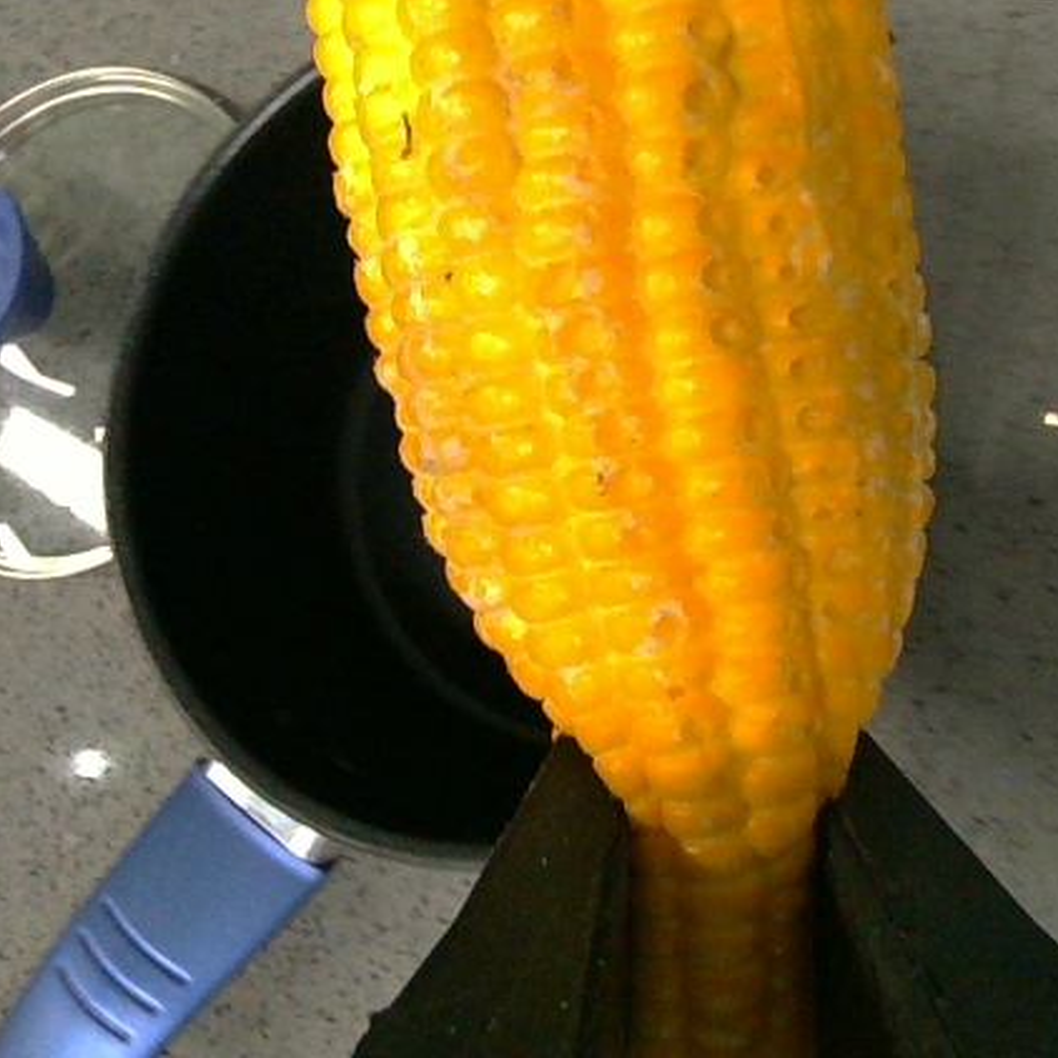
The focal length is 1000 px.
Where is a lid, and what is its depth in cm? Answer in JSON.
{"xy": [53, 194], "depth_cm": 35.0}
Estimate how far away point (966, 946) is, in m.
0.064
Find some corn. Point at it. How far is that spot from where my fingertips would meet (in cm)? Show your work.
Where the fingertips would meet: at (671, 693), depth: about 10.0 cm
Corn: at (610, 99), depth: about 7.1 cm
Ahead = object depth - fingertip depth = 7.1 - 10.0 = -2.9 cm
Right of the fingertips: about -0.7 cm
Down from the fingertips: about -4.9 cm
Straight-line distance = sqrt(ahead^2 + right^2 + down^2) = sqrt((-2.9)^2 + (-0.7)^2 + (-4.9)^2) = 5.7 cm
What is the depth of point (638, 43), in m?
0.070
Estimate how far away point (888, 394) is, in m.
0.080
